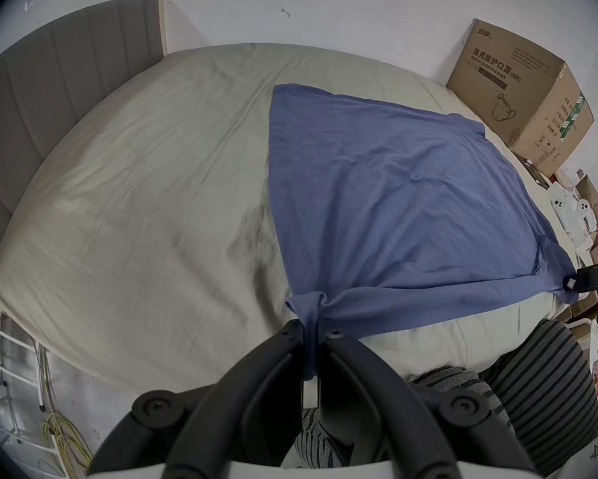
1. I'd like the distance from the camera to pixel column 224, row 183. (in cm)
23 cm
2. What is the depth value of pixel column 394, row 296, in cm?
17 cm
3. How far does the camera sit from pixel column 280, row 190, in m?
0.23 m
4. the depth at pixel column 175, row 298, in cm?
17 cm
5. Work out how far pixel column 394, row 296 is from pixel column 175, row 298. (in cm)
19 cm
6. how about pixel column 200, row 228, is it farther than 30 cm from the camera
No
